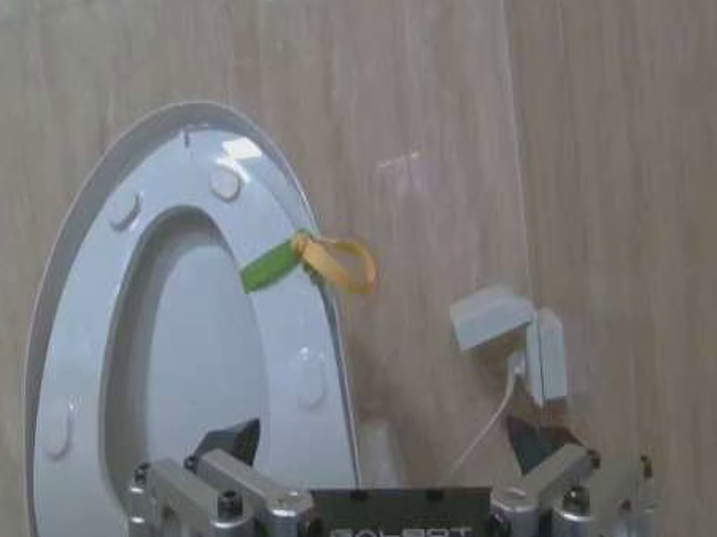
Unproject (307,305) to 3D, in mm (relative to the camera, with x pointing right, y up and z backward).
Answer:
(-54, -30, -550)

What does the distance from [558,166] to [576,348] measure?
0.18 m

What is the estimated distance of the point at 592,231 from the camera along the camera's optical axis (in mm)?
587

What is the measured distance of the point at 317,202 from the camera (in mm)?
869

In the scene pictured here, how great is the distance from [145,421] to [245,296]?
168 millimetres

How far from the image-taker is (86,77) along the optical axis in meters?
0.90

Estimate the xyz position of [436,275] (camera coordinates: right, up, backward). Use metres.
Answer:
(0.129, -0.009, -0.848)

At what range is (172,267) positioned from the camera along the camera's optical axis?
645 millimetres

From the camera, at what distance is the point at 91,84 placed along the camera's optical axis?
0.90m

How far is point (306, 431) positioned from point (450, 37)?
559mm

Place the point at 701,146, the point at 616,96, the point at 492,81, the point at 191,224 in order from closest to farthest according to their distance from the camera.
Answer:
the point at 701,146 < the point at 616,96 < the point at 191,224 < the point at 492,81

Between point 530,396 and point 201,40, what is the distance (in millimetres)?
702

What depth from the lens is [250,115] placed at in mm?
880

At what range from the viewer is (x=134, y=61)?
0.89 meters

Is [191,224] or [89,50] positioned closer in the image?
[191,224]

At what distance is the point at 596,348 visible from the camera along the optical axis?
1.989 feet

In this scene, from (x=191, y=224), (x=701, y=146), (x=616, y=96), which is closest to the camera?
(x=701, y=146)

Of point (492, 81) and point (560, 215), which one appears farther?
point (492, 81)

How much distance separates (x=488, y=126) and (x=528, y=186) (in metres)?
0.10

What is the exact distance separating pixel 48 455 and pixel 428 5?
2.360ft

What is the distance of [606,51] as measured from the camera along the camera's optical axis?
507mm

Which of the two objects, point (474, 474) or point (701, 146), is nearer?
point (701, 146)

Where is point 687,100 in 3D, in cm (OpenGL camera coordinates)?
(24.8, 9.5, -38.1)
